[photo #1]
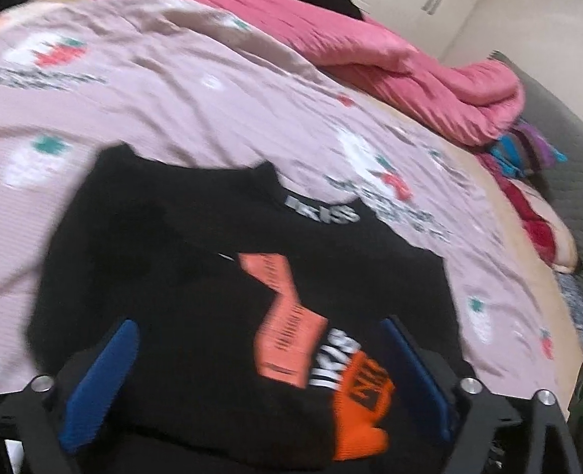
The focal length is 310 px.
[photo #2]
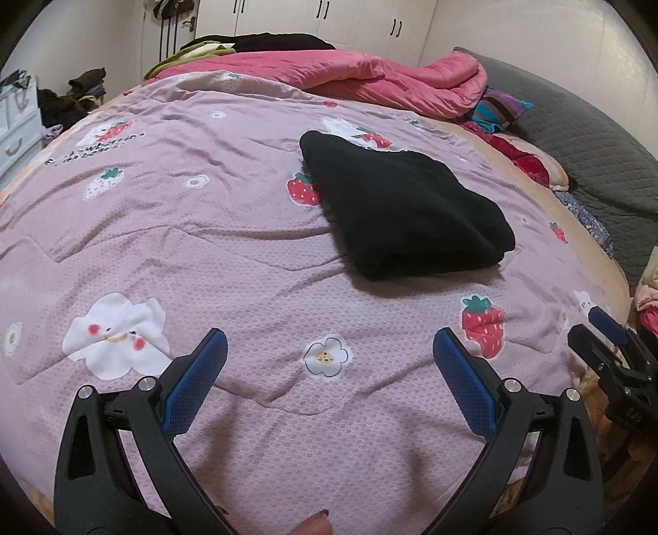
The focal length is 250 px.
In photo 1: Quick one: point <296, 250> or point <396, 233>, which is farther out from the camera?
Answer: point <396, 233>
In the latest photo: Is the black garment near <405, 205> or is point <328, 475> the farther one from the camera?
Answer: the black garment near <405, 205>
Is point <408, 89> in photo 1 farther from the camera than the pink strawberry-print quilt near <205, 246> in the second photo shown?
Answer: yep
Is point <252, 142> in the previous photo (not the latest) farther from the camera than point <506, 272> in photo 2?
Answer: yep
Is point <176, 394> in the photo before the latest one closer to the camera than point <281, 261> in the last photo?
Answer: yep
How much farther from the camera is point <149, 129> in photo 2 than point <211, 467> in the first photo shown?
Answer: 0.208m
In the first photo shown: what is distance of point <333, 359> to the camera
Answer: roughly 0.214m
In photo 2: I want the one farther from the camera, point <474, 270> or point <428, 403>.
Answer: point <474, 270>
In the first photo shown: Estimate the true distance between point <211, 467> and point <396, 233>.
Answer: roughly 0.336m
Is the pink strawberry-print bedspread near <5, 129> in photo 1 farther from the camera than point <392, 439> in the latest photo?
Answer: yep
